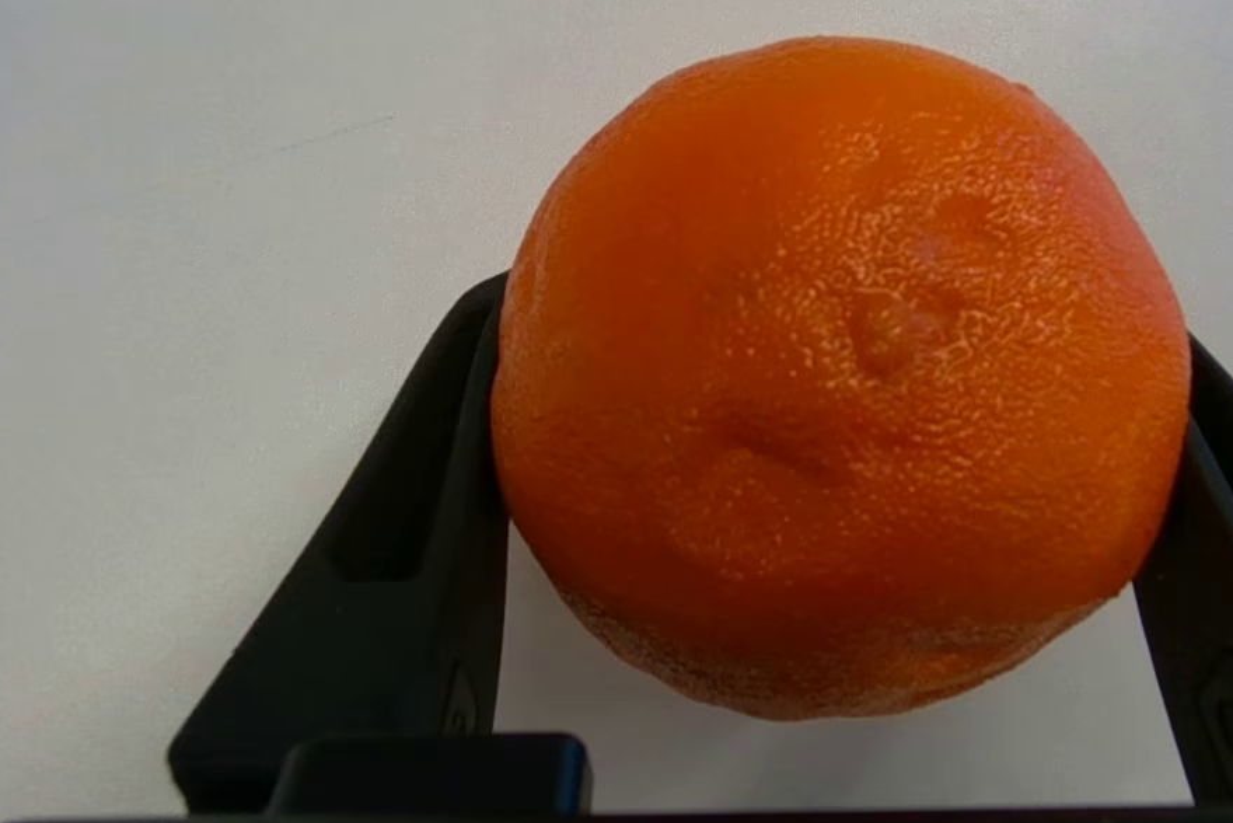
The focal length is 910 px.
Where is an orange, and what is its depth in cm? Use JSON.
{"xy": [844, 382], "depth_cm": 6.8}
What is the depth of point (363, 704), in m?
0.07
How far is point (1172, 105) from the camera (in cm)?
16.4
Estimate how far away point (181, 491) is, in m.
0.13
